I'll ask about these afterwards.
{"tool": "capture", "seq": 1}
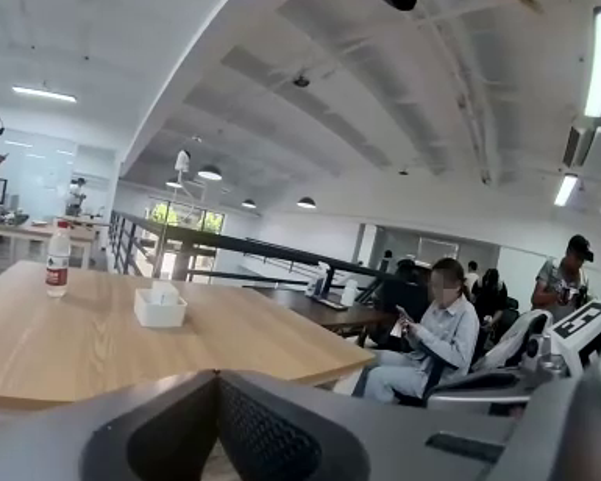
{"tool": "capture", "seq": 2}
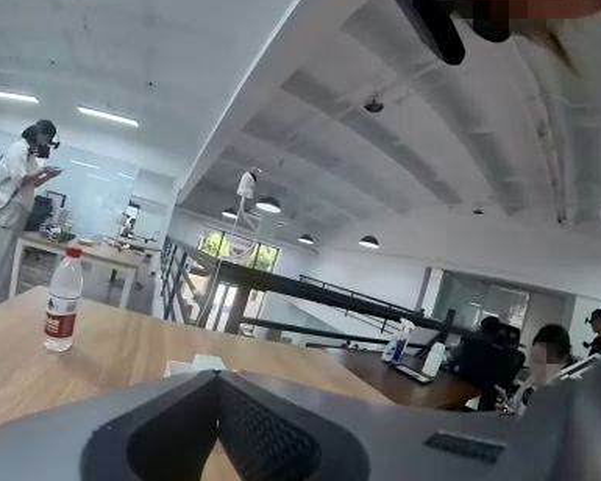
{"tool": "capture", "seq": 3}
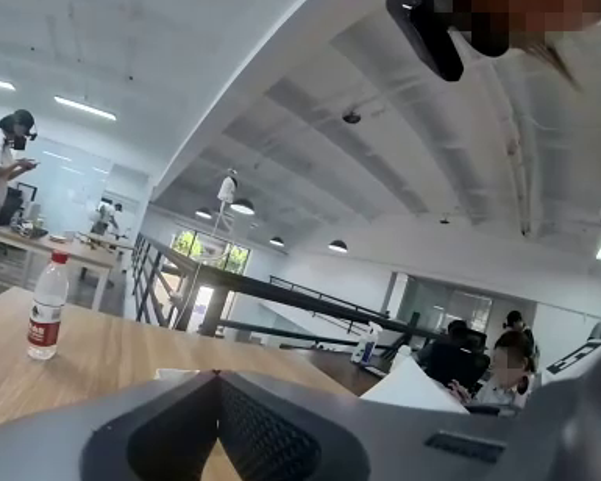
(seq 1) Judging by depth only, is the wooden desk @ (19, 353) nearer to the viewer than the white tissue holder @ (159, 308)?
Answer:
Yes.
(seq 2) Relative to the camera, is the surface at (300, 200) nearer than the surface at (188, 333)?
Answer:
No.
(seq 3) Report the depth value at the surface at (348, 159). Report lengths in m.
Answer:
4.62 m.
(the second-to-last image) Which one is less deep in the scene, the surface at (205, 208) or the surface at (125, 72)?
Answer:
The surface at (125, 72).
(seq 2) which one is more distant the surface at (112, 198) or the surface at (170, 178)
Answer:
The surface at (170, 178).
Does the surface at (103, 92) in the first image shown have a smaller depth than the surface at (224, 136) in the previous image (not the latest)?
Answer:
No.
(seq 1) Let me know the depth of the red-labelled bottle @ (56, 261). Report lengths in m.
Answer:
0.41 m.
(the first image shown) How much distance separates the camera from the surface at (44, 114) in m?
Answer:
2.58 m.
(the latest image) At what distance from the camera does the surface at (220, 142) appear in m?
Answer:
4.58 m.
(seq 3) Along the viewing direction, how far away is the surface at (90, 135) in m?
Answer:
3.36 m.
